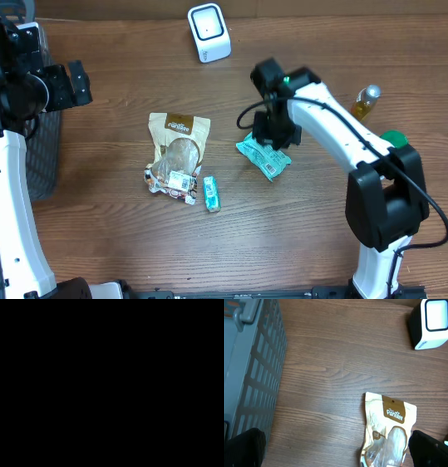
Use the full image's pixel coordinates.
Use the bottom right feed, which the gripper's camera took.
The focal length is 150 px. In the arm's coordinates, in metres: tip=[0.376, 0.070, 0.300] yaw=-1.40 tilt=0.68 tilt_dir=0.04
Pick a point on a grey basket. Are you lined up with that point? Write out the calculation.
Grey basket: at (232, 359)
Where the gripper would land if lowered vertically: (323, 422)
Error right in the image ≈ -0.100 m
Error up in the image ≈ 0.069 m
Image right, in the arm's axes = (cos(yaw), sin(yaw)) = (cos(-1.40), sin(-1.40)) = (0.170, -0.985)
Image up, in the arm's axes = (-sin(yaw), cos(yaw)) = (0.985, 0.170)
Move = error right × image right + error up × image up = -0.100 × (0.170, -0.985) + 0.069 × (0.985, 0.170) = (0.051, 0.110) m
New position = tip + move = (0.376, 0.070) + (0.051, 0.110) = (0.427, 0.180) m
Length of the move = √(0.051² + 0.110²) = 0.121 m
Lined up (within 0.02 m)? 0.121 ≥ 0.02, so no
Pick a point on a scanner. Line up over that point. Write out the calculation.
Scanner: at (433, 320)
Where the gripper would land if lowered vertically: (323, 422)
Error right in the image ≈ 0.281 m
Error up in the image ≈ 0.262 m
Image right, in the arm's axes = (cos(yaw), sin(yaw)) = (cos(-1.40), sin(-1.40)) = (0.170, -0.985)
Image up, in the arm's axes = (-sin(yaw), cos(yaw)) = (0.985, 0.170)
Move = error right × image right + error up × image up = 0.281 × (0.170, -0.985) + 0.262 × (0.985, 0.170) = (0.306, -0.232) m
New position = tip + move = (0.376, 0.070) + (0.306, -0.232) = (0.682, -0.162) m
Length of the move = √(0.306² + (-0.232)²) = 0.384 m
Lined up before the move (within 0.02 m)? 0.384 ≥ 0.02, so no
